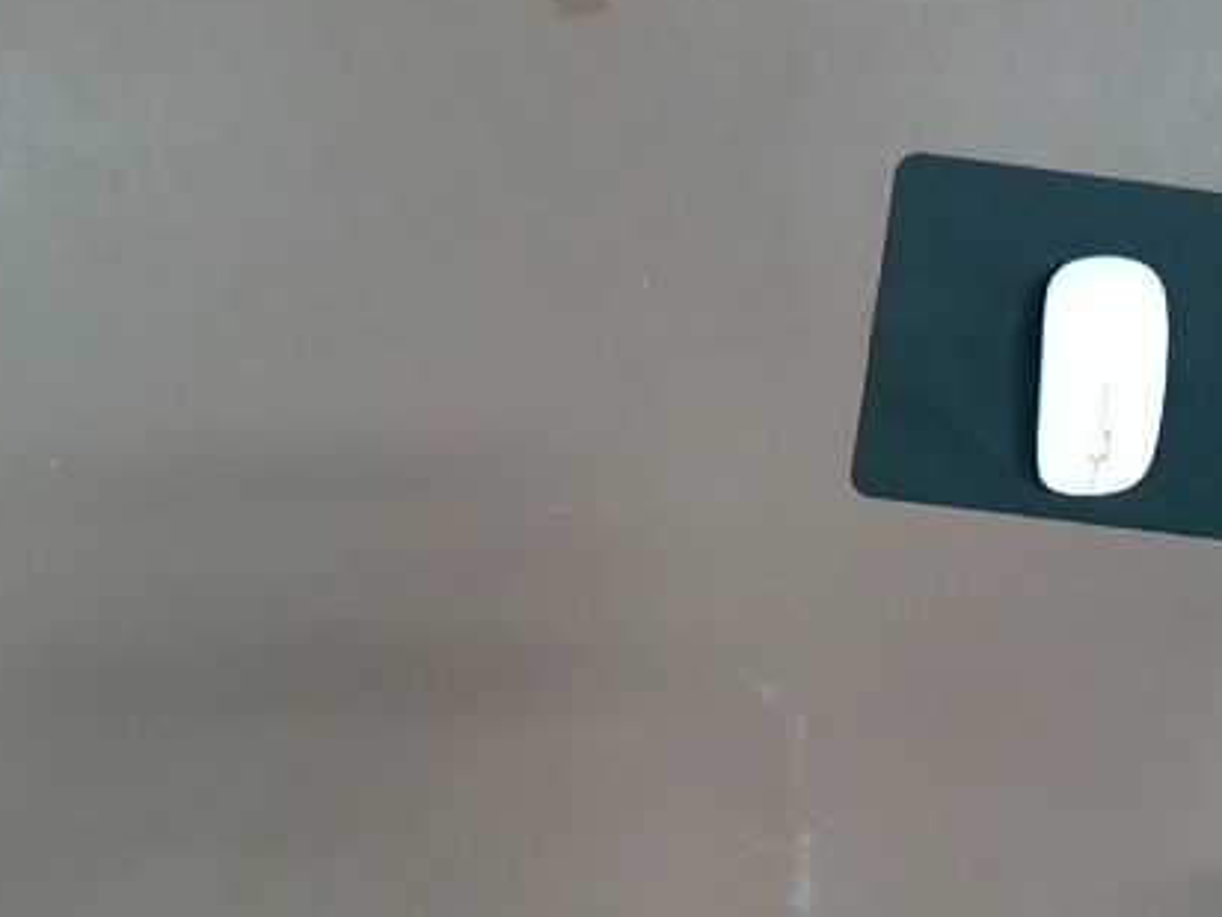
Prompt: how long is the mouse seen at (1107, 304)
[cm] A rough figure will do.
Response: 11

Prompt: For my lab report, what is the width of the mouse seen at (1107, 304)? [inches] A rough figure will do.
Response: 2

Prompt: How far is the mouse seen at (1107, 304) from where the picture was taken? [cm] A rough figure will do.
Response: 53

